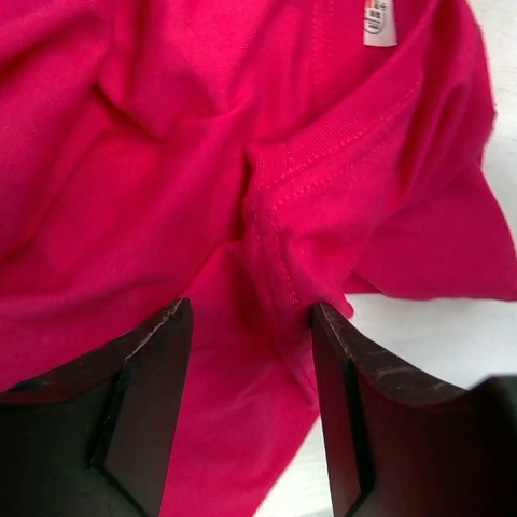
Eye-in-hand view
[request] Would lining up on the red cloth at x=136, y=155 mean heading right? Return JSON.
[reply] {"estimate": false}
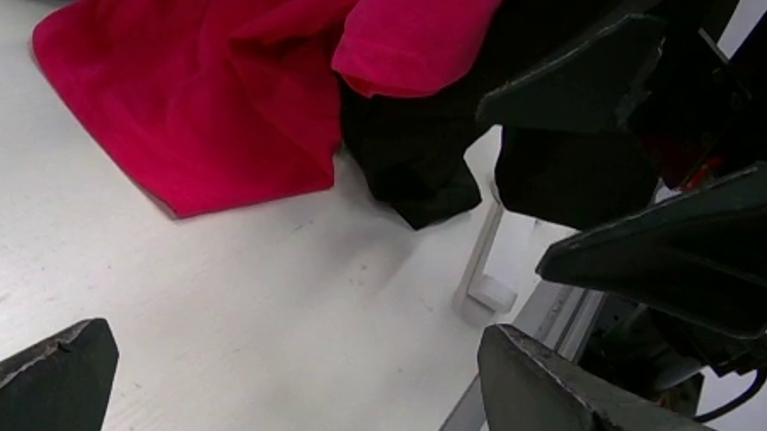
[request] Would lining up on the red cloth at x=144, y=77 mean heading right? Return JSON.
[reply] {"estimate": false}
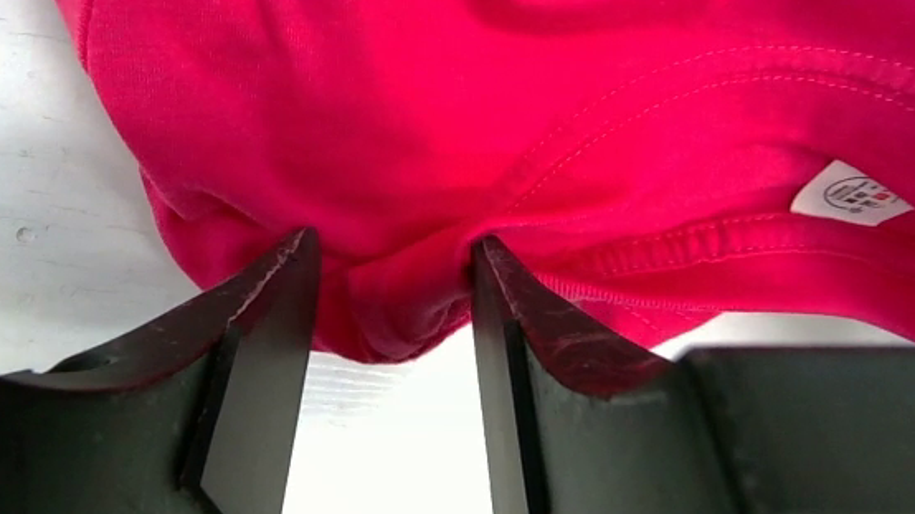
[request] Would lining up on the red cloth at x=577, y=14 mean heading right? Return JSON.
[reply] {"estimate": true}
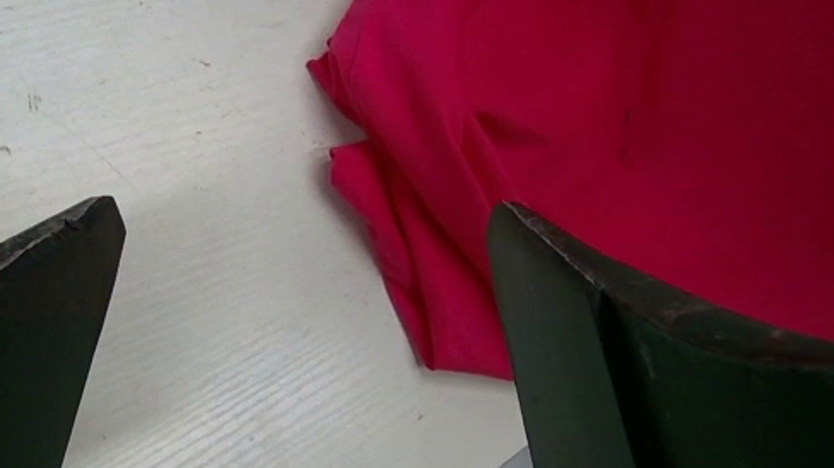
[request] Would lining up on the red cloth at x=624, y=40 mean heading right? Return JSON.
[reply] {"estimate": true}
